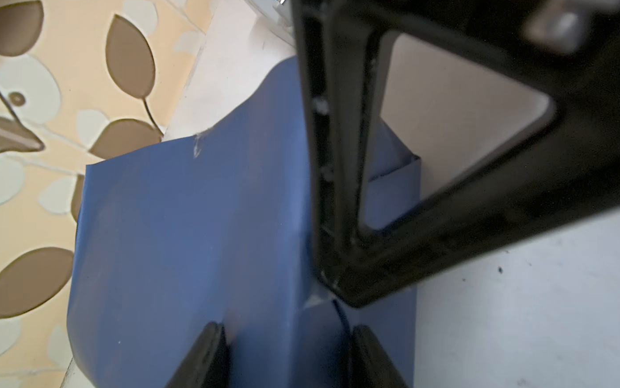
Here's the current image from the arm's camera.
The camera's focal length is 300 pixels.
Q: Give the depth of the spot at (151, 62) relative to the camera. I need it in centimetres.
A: Around 46.5 centimetres.
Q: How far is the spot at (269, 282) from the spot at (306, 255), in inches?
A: They're about 0.5 inches apart.
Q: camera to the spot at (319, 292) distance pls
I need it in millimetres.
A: Around 83 millimetres.
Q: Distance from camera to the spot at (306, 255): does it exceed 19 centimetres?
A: No
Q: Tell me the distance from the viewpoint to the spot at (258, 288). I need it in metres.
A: I'd estimate 0.087 metres.
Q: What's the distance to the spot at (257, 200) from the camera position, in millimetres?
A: It's about 100 millimetres away.
